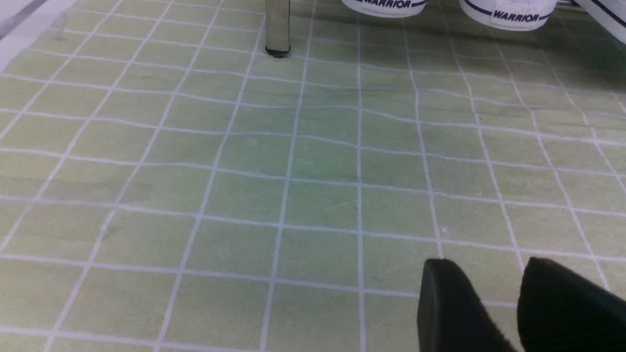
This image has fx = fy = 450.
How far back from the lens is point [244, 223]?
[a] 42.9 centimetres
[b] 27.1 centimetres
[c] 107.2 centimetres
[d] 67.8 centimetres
[b]
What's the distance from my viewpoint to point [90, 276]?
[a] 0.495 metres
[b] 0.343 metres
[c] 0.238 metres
[c]
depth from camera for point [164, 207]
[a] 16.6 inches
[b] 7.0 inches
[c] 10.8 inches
[c]
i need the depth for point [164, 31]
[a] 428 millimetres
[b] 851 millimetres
[a]
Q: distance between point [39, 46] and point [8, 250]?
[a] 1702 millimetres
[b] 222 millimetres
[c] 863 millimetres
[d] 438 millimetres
[b]
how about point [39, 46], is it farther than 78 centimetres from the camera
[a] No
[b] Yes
[a]
